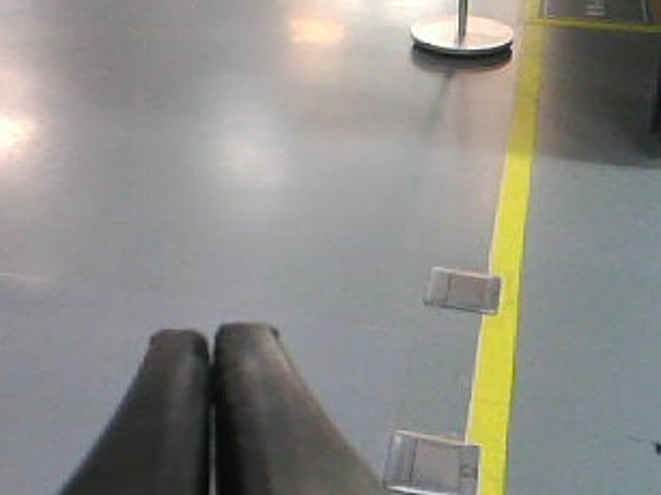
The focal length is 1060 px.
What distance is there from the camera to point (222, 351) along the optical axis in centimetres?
11.1

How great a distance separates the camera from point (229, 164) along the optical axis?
2.216m

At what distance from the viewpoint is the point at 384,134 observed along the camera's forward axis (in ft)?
7.746

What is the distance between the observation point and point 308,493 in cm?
8.5

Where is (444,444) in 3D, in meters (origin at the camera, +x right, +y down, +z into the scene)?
(0.148, 0.260, 1.492)

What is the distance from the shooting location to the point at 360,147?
2302 mm

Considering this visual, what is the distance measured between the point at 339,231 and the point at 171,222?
1.033ft

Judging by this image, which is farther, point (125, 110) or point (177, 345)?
point (125, 110)

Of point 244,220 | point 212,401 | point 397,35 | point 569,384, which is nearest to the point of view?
point 212,401

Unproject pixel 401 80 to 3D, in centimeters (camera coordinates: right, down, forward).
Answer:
(17.7, -41.4, 265.5)

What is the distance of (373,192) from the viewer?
2119mm

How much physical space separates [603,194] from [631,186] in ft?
0.228

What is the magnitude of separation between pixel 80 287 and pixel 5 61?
3.927ft

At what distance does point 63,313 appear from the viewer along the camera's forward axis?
172.7 centimetres

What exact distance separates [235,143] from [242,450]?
7.364ft

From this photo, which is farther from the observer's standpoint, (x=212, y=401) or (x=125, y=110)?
(x=125, y=110)

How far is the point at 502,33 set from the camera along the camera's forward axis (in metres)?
2.874

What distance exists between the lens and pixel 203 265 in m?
1.863

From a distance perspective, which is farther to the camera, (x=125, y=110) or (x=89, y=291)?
(x=125, y=110)

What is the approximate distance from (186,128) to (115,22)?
0.836 meters

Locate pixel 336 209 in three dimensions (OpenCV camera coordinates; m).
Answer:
(0.012, -0.072, 2.062)

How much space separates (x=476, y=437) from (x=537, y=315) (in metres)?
0.326

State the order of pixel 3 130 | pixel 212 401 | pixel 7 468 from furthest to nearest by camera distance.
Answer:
pixel 3 130 > pixel 7 468 > pixel 212 401
